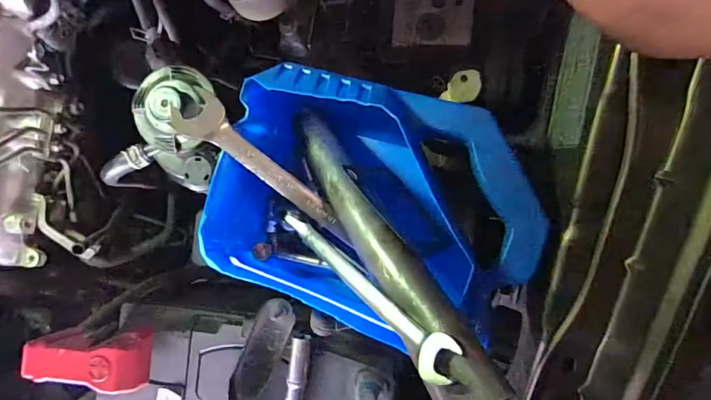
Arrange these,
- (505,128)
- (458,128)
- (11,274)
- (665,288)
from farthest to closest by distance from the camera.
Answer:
(11,274) → (505,128) → (458,128) → (665,288)

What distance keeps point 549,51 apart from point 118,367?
402 mm

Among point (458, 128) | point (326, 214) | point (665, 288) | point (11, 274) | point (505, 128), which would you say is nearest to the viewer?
point (665, 288)

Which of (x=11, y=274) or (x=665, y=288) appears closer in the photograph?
(x=665, y=288)

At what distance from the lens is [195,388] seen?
34.2 centimetres

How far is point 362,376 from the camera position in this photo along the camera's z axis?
325mm

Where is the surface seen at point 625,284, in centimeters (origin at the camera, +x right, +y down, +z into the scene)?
(15.0, 4.7, 22.7)

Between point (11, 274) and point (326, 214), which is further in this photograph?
point (11, 274)

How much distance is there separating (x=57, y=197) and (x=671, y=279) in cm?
56.1

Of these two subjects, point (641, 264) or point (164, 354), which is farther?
point (164, 354)

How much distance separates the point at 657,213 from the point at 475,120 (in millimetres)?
109

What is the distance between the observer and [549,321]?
249 mm

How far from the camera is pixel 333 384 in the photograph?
1.085 feet

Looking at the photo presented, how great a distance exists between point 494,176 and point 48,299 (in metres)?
0.591

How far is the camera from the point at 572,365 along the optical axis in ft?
0.822

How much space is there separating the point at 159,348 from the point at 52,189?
0.258 m

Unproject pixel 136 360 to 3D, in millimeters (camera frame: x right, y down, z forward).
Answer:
(-176, 129, 329)

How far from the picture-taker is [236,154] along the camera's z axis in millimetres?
282

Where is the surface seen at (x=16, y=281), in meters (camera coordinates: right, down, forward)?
(-0.430, 0.104, 0.526)

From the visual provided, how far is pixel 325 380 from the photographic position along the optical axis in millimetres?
334

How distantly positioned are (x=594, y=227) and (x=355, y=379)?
0.678ft

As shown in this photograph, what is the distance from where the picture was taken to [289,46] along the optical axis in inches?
15.84

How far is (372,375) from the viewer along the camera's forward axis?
1.067ft
